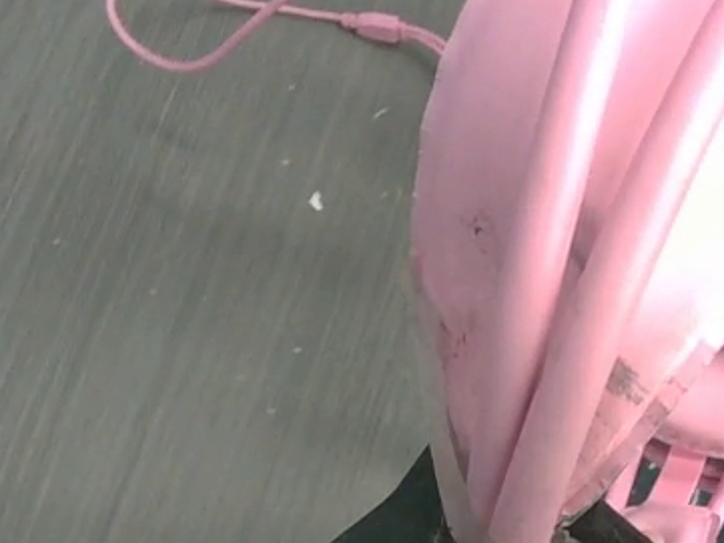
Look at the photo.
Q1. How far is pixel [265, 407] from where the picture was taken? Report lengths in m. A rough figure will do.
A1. 0.46 meters

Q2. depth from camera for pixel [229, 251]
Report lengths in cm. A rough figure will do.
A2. 48 centimeters

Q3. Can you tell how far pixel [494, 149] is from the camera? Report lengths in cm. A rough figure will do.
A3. 10 centimeters

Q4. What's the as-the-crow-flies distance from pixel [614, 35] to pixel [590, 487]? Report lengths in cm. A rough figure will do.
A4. 5 centimeters

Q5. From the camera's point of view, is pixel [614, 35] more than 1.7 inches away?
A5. yes

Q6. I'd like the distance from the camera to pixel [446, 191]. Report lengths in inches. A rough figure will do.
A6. 4 inches

